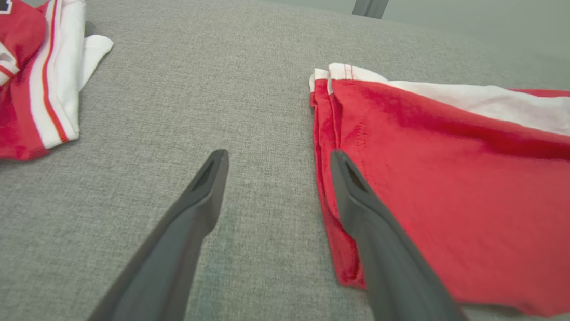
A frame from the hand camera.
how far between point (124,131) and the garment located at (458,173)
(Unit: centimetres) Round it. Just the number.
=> 21
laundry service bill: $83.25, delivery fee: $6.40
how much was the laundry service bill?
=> $83.25
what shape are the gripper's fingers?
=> long and tapered, with blunt tips
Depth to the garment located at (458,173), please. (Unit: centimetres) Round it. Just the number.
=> 16
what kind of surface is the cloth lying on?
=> a flat grey, fabric-like surface
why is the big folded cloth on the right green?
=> it's not green, it's red with some white along the top.
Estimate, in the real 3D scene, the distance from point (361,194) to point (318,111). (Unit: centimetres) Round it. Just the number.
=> 10
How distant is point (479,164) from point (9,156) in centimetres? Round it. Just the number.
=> 27
